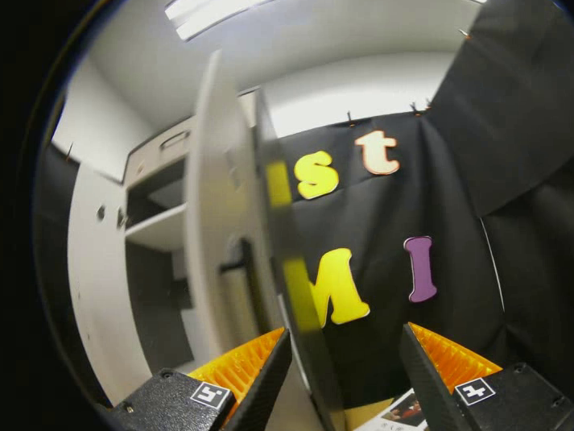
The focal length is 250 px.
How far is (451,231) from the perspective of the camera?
2.490ft

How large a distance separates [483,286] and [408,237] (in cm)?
40.4

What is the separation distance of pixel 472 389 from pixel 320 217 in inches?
32.71

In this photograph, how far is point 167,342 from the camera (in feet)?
2.08

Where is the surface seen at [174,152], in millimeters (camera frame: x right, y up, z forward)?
(-355, 225, 653)

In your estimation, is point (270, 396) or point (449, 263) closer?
point (270, 396)

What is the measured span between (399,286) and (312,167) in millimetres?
597

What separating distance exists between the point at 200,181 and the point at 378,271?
2.384 ft

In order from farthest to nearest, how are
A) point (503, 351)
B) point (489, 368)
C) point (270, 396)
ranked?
1. point (503, 351)
2. point (270, 396)
3. point (489, 368)

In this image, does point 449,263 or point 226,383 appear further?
point 449,263

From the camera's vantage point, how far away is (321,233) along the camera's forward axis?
33.49 inches

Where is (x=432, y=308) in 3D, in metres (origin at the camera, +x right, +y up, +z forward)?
(0.512, -0.372, 0.698)

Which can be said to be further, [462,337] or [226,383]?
[462,337]

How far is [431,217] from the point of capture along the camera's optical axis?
80.2cm

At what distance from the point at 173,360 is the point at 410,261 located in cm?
94.4

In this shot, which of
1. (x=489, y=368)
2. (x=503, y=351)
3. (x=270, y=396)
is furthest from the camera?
(x=503, y=351)

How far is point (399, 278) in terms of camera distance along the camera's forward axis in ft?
2.47

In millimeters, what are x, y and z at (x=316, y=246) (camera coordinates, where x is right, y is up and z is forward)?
(103, -123, 838)

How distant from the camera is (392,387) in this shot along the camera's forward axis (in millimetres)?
610

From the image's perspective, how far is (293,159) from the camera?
3.150 ft

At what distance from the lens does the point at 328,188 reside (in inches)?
35.39

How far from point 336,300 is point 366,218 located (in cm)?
33.9

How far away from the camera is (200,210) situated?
0.20 metres
